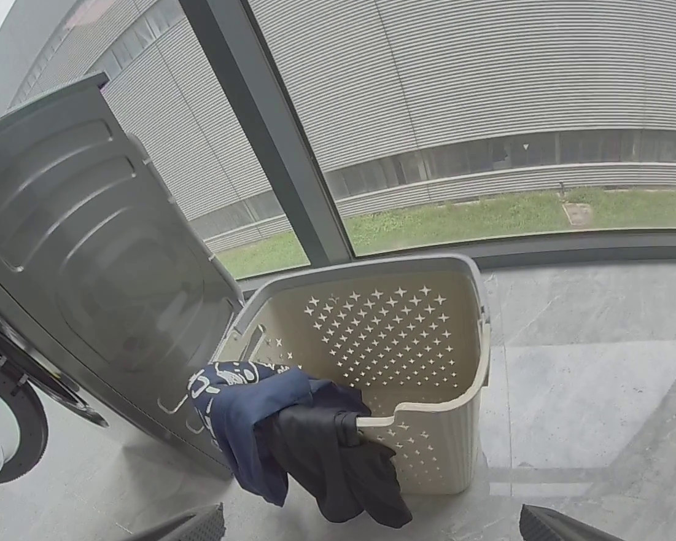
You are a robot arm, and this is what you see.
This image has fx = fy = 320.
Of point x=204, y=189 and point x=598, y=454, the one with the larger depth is point x=204, y=189.
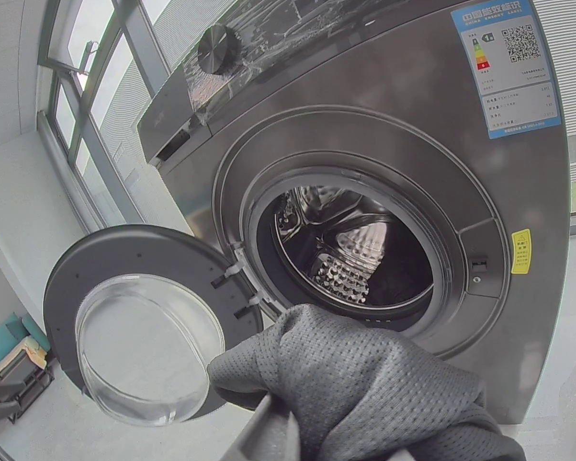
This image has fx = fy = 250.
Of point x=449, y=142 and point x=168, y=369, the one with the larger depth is point x=168, y=369.
